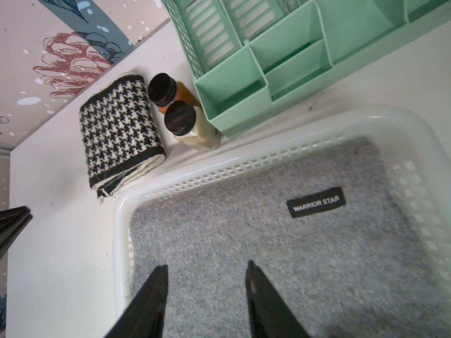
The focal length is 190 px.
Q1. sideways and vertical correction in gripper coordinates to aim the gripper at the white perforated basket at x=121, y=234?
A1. left by 0.117 meters and down by 0.107 meters

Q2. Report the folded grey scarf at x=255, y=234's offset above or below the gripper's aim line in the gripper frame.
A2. down by 0.067 meters

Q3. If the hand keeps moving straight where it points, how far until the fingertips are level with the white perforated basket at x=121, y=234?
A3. around 0.134 meters

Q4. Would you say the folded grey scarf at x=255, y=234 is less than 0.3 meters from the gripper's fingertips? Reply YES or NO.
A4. YES

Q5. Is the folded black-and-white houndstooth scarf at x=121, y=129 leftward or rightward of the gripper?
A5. left

